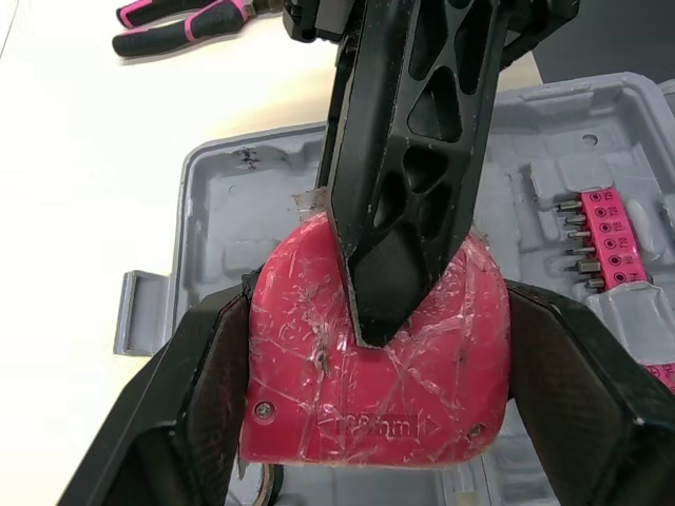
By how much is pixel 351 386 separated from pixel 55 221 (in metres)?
0.250

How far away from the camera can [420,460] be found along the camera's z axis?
87 mm

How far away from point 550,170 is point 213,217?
0.172 metres

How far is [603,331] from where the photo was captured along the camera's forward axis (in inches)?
2.70

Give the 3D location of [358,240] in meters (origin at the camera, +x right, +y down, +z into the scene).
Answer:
(0.003, -0.002, 0.070)

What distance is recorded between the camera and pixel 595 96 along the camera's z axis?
0.677 ft

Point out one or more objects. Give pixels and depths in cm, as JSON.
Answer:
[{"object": "tape measure", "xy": [317, 368], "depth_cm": 8.6}]

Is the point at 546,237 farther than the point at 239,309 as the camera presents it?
Yes

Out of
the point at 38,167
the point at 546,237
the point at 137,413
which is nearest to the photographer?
the point at 137,413

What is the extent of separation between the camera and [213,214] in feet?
0.743

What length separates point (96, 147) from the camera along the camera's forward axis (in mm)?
275

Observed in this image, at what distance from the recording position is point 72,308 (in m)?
0.228

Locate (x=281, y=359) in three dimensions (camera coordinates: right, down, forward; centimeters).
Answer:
(-1.2, 2.2, 8.6)

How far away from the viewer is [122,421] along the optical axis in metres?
0.059

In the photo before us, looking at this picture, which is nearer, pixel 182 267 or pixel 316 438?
pixel 316 438

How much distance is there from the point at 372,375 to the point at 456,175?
43 mm

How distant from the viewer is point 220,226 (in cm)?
22.3

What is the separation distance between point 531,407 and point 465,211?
0.042 m
